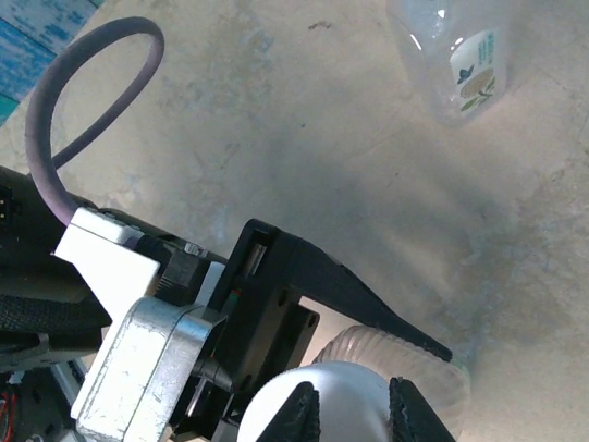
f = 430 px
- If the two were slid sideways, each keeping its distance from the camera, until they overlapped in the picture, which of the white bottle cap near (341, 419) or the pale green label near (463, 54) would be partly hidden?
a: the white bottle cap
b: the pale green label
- b
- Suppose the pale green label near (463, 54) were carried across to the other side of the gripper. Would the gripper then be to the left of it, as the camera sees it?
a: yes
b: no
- b
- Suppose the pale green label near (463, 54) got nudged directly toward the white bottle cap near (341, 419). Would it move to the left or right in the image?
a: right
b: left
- b
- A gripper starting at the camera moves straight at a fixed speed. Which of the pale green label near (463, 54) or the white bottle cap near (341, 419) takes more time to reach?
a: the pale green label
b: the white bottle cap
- a
